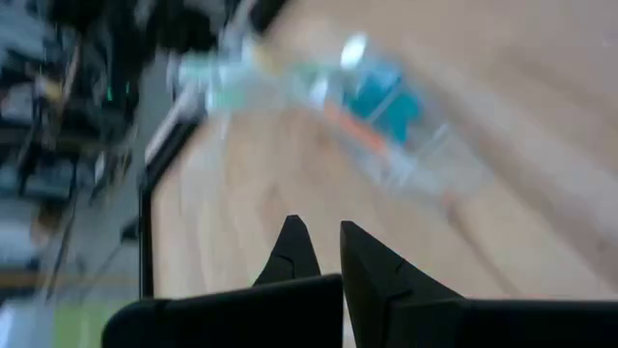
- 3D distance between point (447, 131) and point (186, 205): 48 cm
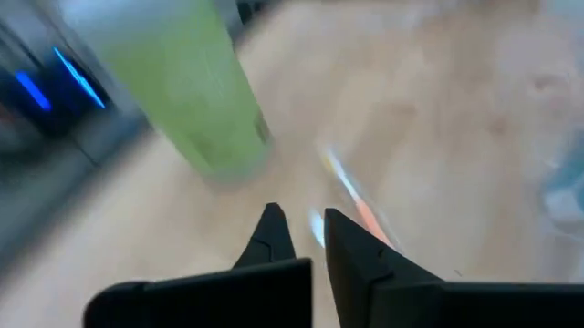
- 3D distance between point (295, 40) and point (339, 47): 9 cm
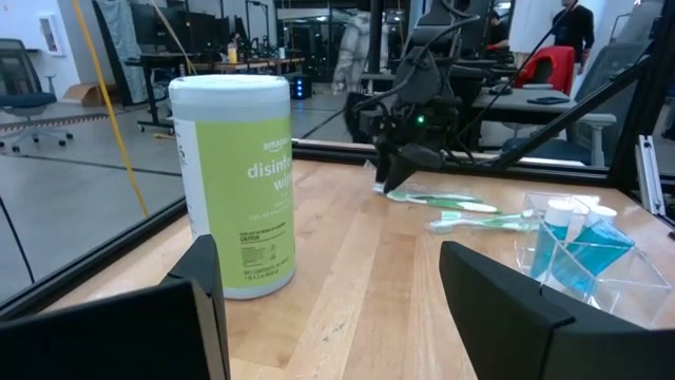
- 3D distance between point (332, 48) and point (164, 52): 216 cm
